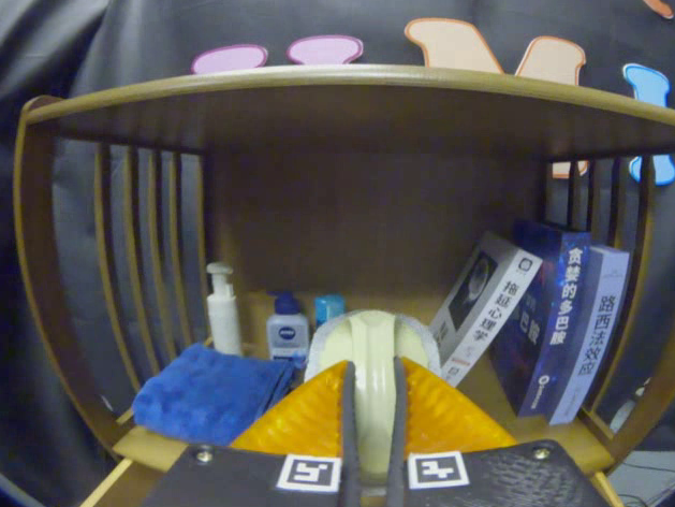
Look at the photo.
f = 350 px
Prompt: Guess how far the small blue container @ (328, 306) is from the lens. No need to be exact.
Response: Somewhere near 18 in.

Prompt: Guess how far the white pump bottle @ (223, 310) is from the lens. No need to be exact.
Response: Somewhere near 19 in.

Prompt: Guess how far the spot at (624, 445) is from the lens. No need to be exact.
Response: Somewhere near 8 in.

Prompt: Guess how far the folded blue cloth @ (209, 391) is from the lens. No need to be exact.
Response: Somewhere near 13 in.

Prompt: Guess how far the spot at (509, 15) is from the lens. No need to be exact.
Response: Somewhere near 17 in.

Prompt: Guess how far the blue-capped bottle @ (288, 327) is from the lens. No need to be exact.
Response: Somewhere near 19 in.

